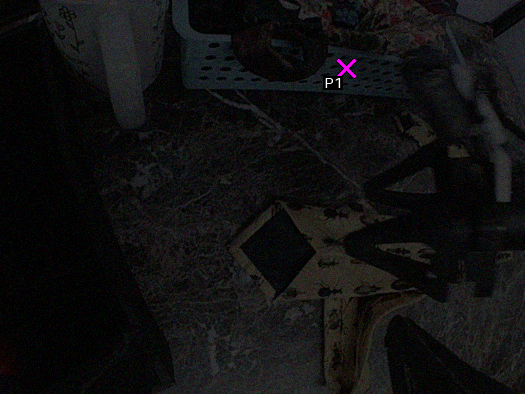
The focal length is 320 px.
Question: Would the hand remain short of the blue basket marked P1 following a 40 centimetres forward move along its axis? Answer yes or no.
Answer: No

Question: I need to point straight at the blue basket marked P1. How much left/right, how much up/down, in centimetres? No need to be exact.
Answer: 7 centimetres right; 7 centimetres up

